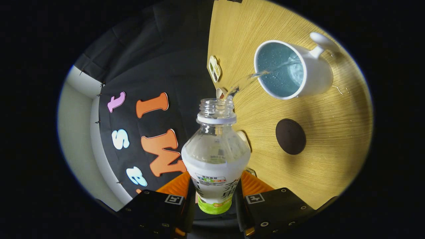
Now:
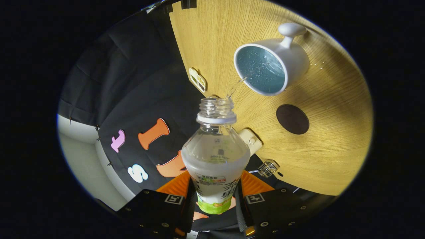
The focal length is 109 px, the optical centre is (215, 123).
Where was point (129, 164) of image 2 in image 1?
[116, 128]
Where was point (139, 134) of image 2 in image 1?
[138, 101]
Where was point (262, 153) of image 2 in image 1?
hidden
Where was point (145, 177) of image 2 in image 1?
[126, 145]
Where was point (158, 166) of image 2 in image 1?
[143, 137]
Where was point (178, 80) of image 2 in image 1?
[197, 63]
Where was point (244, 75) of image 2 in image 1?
[260, 71]
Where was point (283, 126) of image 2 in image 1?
[278, 141]
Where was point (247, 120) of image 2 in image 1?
[246, 123]
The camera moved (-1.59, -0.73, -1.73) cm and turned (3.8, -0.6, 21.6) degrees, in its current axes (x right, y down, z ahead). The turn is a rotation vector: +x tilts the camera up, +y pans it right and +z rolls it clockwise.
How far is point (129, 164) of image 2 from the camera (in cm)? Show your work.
In image 1: (116, 128)
Lens distortion: too large to triangulate
Depth by eye ≈ 74.7 cm
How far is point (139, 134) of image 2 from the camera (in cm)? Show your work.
In image 1: (138, 101)
Lens distortion: too large to triangulate
Depth by eye ≈ 79.9 cm
